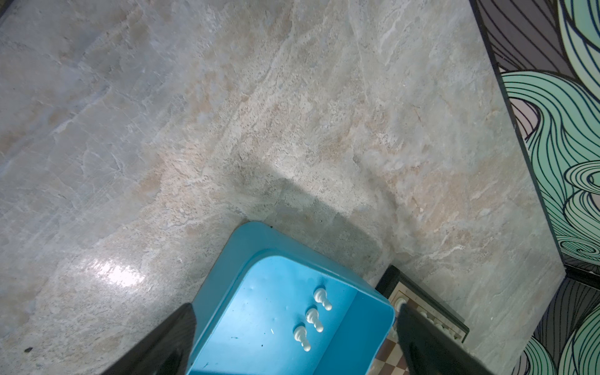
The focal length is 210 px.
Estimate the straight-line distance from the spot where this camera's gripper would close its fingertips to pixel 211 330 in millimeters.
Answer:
88

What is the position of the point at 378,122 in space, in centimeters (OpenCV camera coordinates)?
(9.4, -7.5, 23.8)

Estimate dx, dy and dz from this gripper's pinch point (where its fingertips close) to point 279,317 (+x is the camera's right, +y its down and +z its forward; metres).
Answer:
(-0.018, 0.078, 0.140)

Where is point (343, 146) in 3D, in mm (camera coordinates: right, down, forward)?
(51, -46, 226)

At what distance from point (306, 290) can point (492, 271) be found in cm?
44.0

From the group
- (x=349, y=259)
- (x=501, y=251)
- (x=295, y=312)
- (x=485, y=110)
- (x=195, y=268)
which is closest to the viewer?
(x=195, y=268)

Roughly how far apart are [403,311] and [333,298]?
0.188m

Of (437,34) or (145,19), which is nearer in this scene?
(145,19)

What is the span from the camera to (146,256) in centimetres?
17.1

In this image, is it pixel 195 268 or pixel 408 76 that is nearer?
pixel 195 268

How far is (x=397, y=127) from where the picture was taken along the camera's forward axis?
25.1 cm

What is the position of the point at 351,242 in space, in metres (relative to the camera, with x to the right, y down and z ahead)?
(0.068, 0.057, 0.259)

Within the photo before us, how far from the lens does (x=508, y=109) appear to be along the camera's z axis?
1.115 feet

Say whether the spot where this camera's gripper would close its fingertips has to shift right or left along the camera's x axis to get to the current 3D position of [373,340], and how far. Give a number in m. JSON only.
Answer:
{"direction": "right", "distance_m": 0.087}

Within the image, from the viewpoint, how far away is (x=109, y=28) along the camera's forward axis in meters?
0.136

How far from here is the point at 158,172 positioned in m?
0.163

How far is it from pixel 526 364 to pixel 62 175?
1.128m

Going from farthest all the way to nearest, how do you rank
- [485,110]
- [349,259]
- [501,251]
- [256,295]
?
[501,251] > [485,110] > [349,259] > [256,295]

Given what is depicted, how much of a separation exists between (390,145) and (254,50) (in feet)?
0.577

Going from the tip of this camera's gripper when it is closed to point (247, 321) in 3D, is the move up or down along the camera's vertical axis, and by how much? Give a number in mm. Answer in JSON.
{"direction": "down", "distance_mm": 73}

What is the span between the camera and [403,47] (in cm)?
23.1

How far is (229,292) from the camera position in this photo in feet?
0.486

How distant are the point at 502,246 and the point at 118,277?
2.046 feet

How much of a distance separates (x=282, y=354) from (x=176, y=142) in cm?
24.1

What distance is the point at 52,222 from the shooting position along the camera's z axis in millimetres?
144

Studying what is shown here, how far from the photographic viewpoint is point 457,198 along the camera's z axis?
1.087 feet
